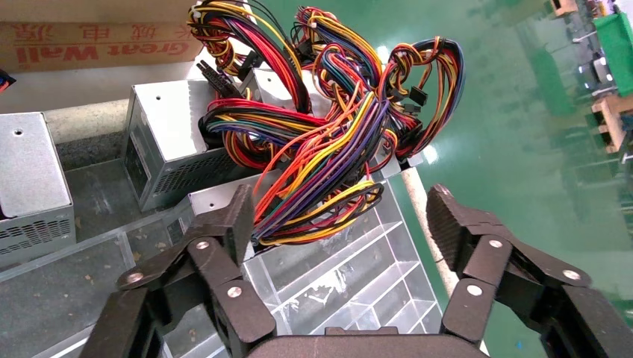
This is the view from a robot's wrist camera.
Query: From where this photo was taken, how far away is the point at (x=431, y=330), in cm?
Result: around 54.6 cm
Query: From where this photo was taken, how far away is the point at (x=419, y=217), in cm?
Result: around 53.4 cm
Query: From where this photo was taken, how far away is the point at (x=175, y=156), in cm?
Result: around 25.0 cm
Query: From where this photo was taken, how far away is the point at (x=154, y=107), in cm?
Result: around 24.9 cm
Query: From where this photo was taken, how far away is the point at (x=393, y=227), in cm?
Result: around 52.2 cm
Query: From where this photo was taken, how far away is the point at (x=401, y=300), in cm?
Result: around 54.7 cm
